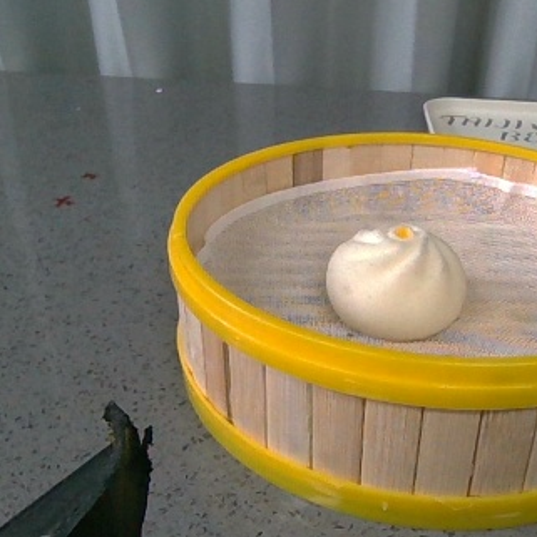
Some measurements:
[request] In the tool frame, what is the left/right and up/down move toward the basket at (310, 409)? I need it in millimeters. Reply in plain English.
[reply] Move 24 mm left and 60 mm down.
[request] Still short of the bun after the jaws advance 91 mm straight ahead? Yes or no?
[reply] Yes
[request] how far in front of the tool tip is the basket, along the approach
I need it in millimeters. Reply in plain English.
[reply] That'd be 89 mm.
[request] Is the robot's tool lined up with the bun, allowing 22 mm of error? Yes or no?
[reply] No
